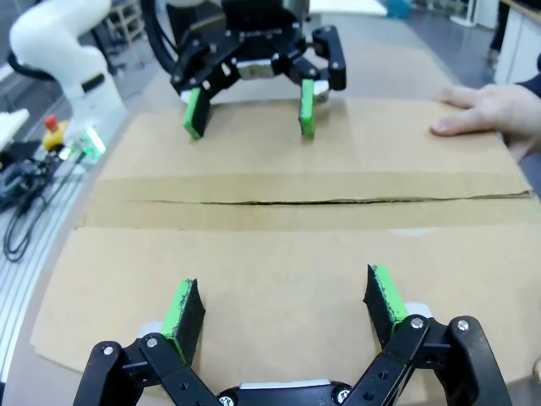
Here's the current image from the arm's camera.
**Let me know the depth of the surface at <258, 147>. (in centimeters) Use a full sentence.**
From the viewpoint of this photo, the surface at <258, 147> is 22.9 cm away.

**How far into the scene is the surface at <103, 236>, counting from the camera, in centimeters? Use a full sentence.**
The distance from the camera to the surface at <103, 236> is 18.8 cm.

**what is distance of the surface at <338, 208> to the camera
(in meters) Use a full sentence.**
Measured from the camera, the surface at <338, 208> is 0.185 m away.

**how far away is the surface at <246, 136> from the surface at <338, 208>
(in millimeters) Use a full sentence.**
The Euclidean distance from the surface at <338, 208> to the surface at <246, 136> measures 99 mm.

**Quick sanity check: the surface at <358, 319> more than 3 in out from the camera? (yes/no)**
Yes.

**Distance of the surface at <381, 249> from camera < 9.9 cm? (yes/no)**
No.

